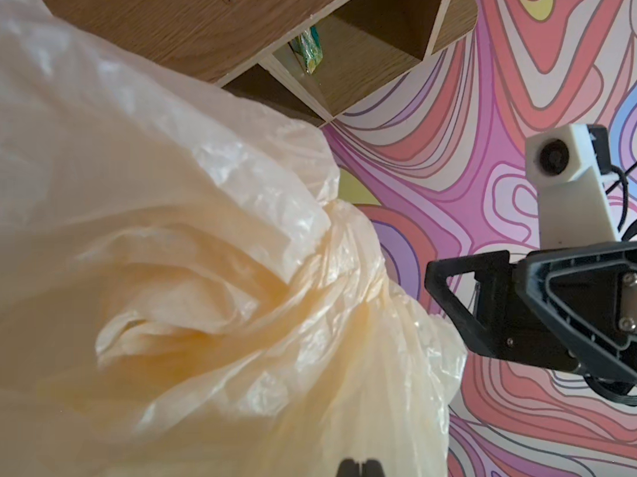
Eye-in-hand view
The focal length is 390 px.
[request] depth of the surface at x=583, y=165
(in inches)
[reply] 8.5 in from the camera.
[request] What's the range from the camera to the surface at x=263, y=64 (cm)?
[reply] Its depth is about 28.4 cm.
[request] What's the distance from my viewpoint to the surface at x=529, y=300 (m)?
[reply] Roughly 0.165 m from the viewpoint.
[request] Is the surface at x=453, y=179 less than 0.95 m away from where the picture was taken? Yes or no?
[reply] Yes.
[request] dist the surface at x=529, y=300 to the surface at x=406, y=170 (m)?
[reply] approx 0.480 m
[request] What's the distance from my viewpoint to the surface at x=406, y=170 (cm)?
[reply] Looks like 62.4 cm.
